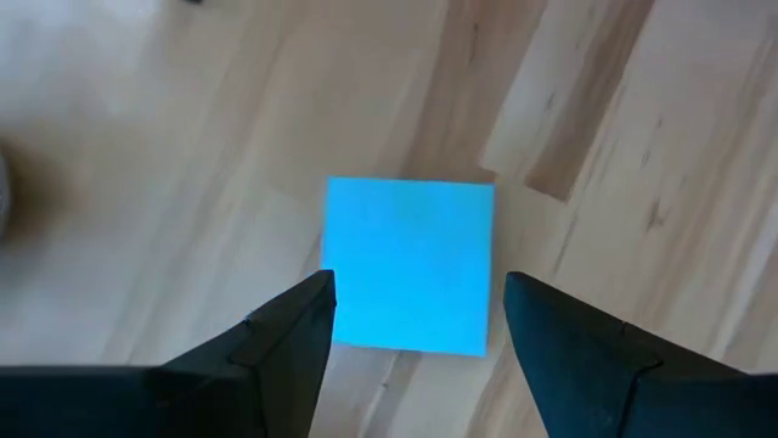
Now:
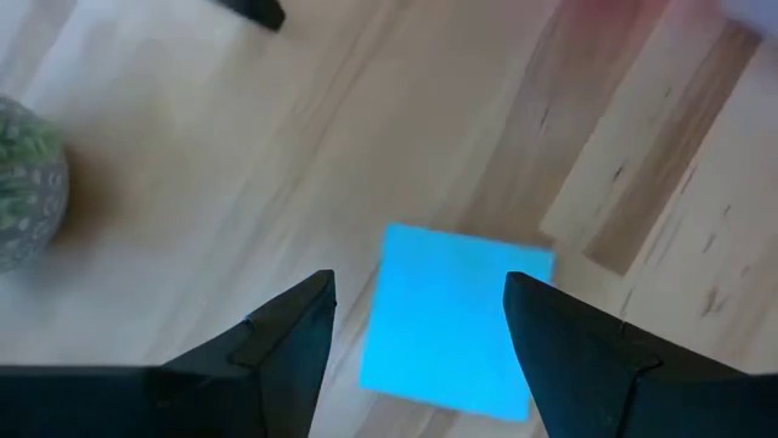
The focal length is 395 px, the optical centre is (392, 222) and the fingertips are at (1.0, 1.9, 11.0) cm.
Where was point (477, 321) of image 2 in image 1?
[428, 263]
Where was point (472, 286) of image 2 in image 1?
[419, 228]
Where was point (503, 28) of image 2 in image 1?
out of view
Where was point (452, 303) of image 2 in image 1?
[402, 248]
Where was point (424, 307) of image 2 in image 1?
[375, 254]
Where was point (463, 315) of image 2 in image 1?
[414, 258]
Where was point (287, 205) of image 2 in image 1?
[231, 173]
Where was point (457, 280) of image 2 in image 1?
[404, 224]
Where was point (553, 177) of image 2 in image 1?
[487, 112]
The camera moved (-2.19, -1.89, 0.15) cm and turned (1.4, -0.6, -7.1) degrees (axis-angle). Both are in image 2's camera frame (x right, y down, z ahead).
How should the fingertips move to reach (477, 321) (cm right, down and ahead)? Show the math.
In image 1: (428, 263)
Lens distortion: small
Corrected for the turn = (428, 263) rotated by (-1.4, 0.6, 7.1) degrees = (426, 277)
Disparity in x = 426 - 477 = -51 px
Pixels from centre = 426 - 392 = 34 px
Depth = (focal length × move right - pixels from centre × move ahead) / disparity = (395 × (-2.19) - 34 × 0.15) / (-51) = (-865.05 - 5.1) / (-51) = -870.15 / (-51) = 17.1 cm
Right of the camera = (x - centre x) × depth / focal length = (477 - 392) × 17.1 / 395 = 3.7 cm
Down from the camera = (y - centre y) × depth / focal length = (321 - 222) × 17.1 / 395 = 4.3 cm
From the fingertips = (right, down, depth) - fingertips = (3.7, 4.3, 17.1) - (1.0, 1.9, 11.0) = (2.7, 2.4, 6.1) cm
Would closing now pinch that exact spot? no
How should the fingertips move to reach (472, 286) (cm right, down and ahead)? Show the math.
In image 1: (419, 228)
Lens distortion: small
Corrected for the turn = (419, 228) rotated by (-1.4, 0.6, 7.1) degrees = (422, 241)
Disparity in x = 422 - 472 = -50 px
Pixels from centre = 422 - 392 = 30 px
Depth = (focal length × move right - pixels from centre × move ahead) / disparity = (395 × (-2.19) - 30 × 0.15) / (-50) = (-865.05 - 4.5) / (-50) = -869.55 / (-50) = 17.4 cm
Right of the camera = (x - centre x) × depth / focal length = (472 - 392) × 17.4 / 395 = 3.5 cm
Down from the camera = (y - centre y) × depth / focal length = (286 - 222) × 17.4 / 395 = 2.8 cm
From the fingertips = (right, down, depth) - fingertips = (3.5, 2.8, 17.4) - (1.0, 1.9, 11.0) = (2.5, 0.9, 6.4) cm
Would closing now pinch that exact spot? no
